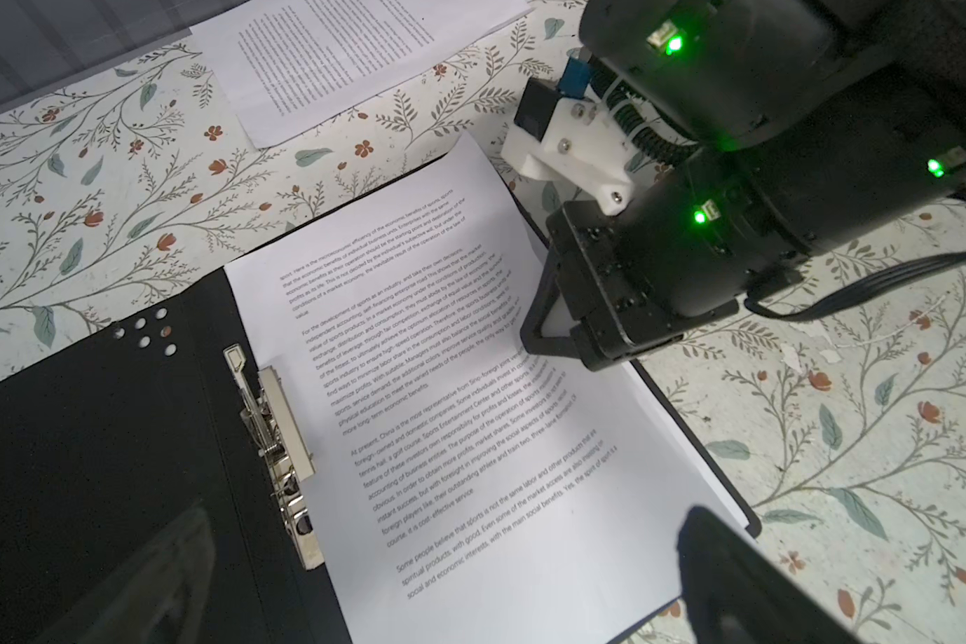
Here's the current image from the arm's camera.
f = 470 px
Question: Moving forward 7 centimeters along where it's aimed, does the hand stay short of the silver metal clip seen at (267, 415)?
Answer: yes

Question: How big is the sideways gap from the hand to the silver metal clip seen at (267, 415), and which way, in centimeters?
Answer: left: 10.7 centimeters

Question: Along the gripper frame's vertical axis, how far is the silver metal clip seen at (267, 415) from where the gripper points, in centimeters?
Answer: down: 12.3 centimeters

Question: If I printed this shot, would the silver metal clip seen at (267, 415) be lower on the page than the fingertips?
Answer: no

